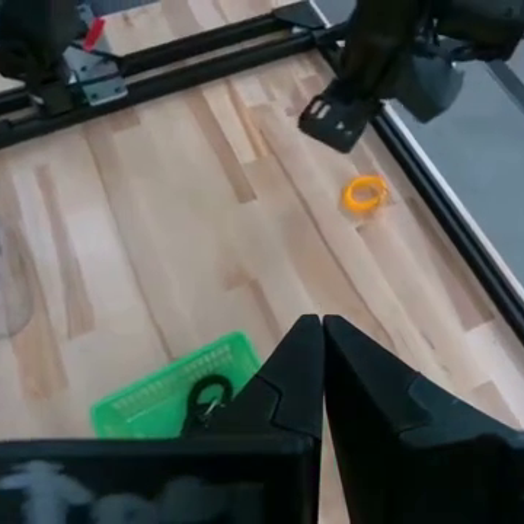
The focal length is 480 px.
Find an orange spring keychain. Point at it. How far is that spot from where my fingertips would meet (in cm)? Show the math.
Where the fingertips would meet: at (329, 340), depth: about 10.9 cm
Orange spring keychain: at (368, 182), depth: about 58.0 cm
Ahead = object depth - fingertip depth = 58.0 - 10.9 = 47.1 cm
Right of the fingertips: about 9.4 cm
Down from the fingertips: about -11.2 cm
Straight-line distance = sqrt(ahead^2 + right^2 + down^2) = sqrt(47.1^2 + 9.4^2 + (-11.2)^2) = 49.3 cm
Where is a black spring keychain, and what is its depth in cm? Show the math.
Pixel: (217, 379)
Opposite edges: (184, 421), (226, 379)
Size in the image = sqrt((226 - 184)^2 + (421 - 379)^2) = 59 px
True size: about 5.5 cm
Depth = focal length * true size / size in the image = 480 * 5.5 / 59 = 44.7 cm
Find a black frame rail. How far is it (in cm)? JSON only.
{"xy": [32, 130], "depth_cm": 58.7}
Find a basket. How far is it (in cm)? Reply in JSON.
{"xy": [143, 412], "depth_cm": 45.4}
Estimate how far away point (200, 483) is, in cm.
3.5
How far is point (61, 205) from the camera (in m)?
0.556
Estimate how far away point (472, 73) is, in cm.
181.3
